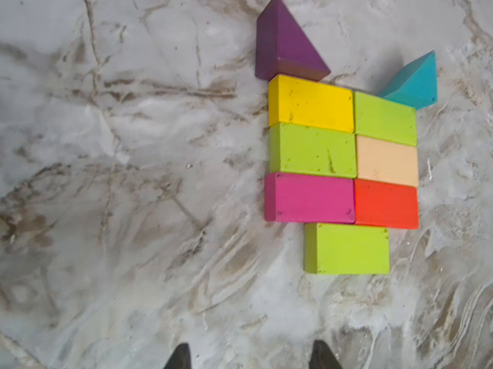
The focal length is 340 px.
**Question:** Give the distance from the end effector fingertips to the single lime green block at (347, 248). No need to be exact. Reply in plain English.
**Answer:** The single lime green block at (347, 248) is 138 millimetres away.

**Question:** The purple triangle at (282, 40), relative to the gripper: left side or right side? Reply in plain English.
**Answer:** Right, no doubt.

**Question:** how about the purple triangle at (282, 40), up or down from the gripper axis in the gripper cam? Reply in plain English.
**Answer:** Up, in the camera frame.

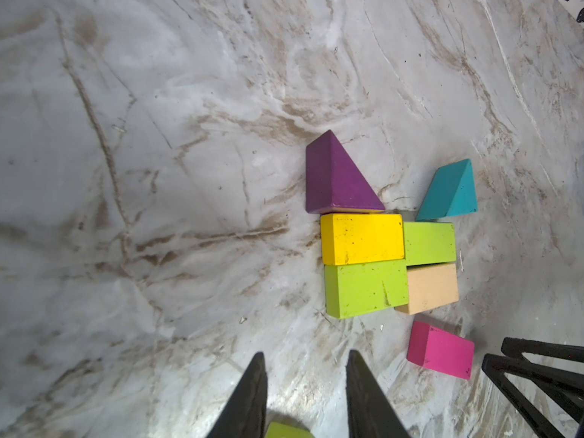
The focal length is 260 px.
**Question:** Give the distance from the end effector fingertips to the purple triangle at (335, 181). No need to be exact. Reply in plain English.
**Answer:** The purple triangle at (335, 181) is 84 millimetres away.

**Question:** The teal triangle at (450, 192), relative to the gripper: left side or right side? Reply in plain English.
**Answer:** Right, no doubt.

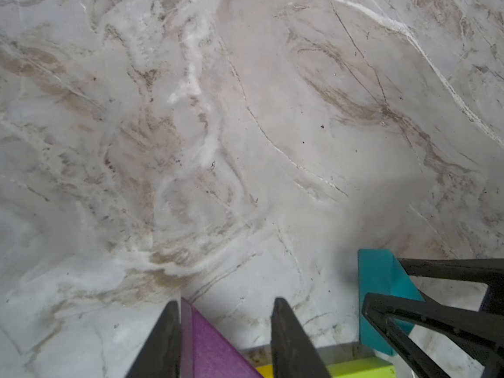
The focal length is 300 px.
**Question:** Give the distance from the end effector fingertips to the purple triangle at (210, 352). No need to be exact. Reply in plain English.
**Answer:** The purple triangle at (210, 352) is 64 millimetres away.

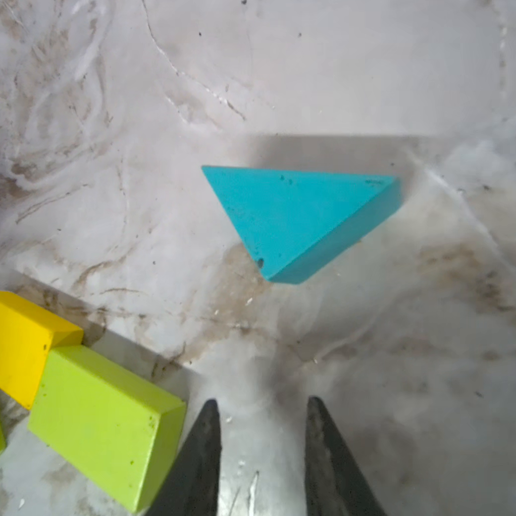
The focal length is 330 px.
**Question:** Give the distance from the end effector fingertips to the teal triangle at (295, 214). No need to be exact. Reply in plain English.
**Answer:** The teal triangle at (295, 214) is 55 millimetres away.

